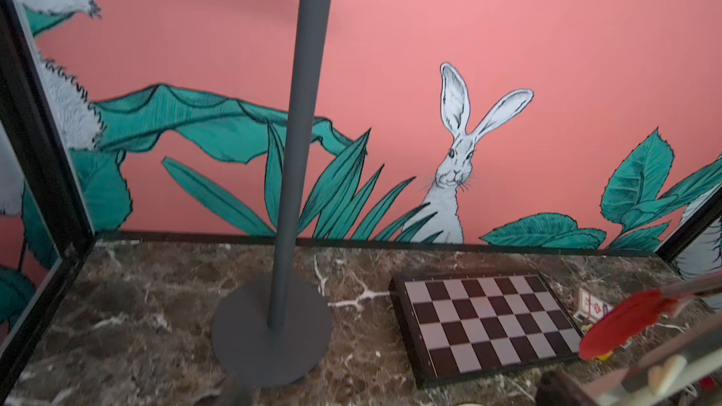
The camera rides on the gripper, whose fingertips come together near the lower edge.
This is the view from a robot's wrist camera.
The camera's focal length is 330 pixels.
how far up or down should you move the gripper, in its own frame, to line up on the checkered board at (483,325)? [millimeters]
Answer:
down: 265mm
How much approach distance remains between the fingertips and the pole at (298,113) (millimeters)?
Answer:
roughly 178mm
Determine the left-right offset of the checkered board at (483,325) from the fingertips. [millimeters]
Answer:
right: 131mm
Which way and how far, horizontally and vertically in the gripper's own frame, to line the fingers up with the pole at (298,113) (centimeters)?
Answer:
left: 6.6cm and up: 3.3cm
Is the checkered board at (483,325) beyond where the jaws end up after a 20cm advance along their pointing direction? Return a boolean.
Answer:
true
